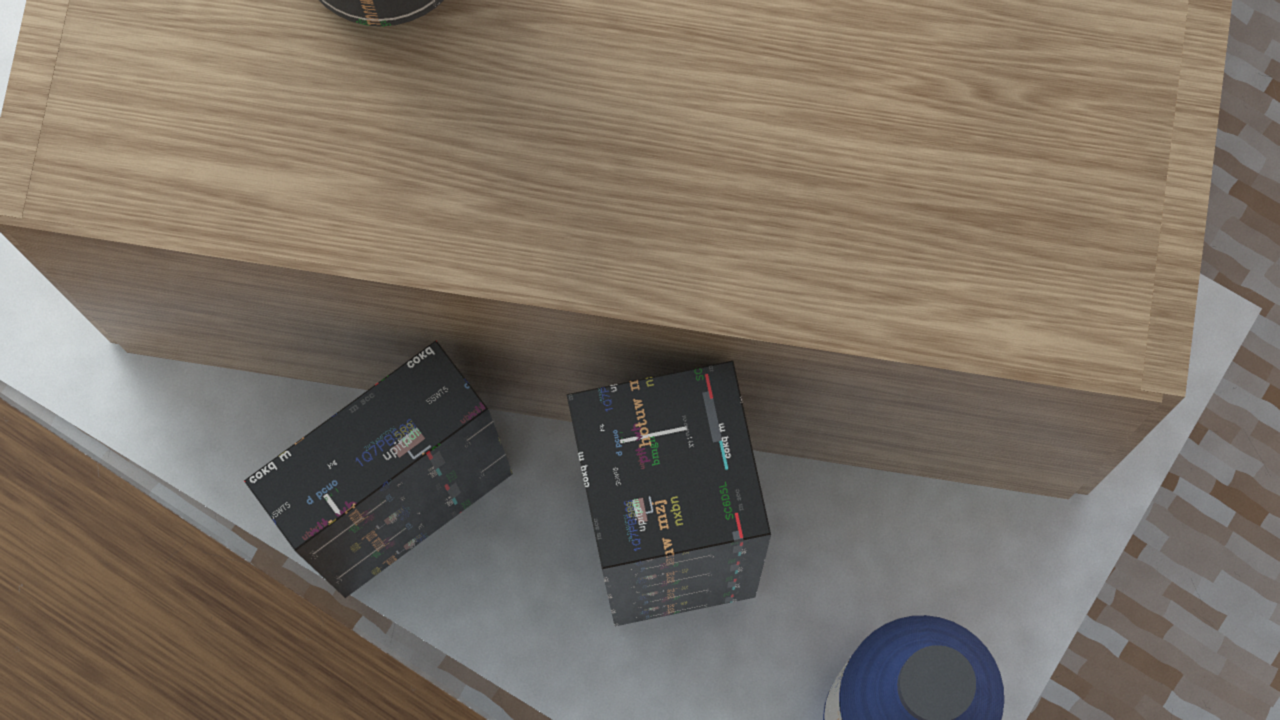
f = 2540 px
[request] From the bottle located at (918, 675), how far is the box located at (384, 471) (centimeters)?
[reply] 23.8
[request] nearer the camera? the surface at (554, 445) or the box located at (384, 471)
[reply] box located at (384, 471)
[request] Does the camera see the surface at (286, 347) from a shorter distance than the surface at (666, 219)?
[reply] no
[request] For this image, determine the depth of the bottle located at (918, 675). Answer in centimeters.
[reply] 100.3
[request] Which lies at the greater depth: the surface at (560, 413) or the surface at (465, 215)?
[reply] surface at (560, 413)
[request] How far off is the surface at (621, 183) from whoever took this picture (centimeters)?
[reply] 100.9
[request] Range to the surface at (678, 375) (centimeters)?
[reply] 102.3
